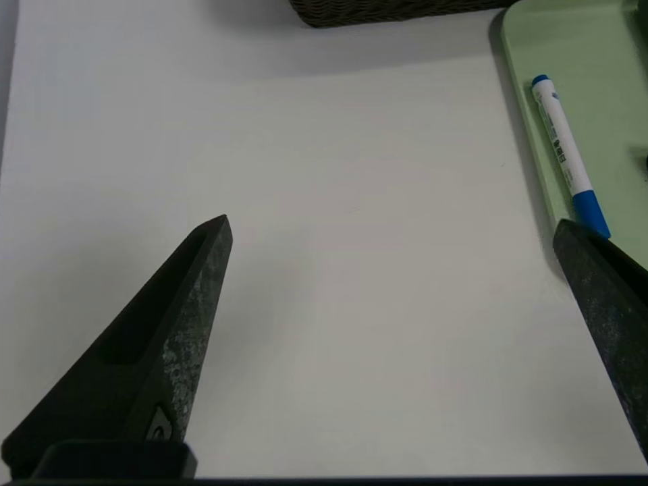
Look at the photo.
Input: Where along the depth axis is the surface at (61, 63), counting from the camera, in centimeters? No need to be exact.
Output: About 40 cm from the camera.
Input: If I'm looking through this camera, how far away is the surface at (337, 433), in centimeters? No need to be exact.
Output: 29 cm or so.
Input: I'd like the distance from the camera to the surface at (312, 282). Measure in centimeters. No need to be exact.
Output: Roughly 32 cm from the viewpoint.
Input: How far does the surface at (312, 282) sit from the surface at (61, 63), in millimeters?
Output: Best guess: 300 mm.
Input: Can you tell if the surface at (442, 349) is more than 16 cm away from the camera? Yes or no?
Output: yes
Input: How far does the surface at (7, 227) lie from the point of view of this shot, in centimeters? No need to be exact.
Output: 36 cm from the camera.
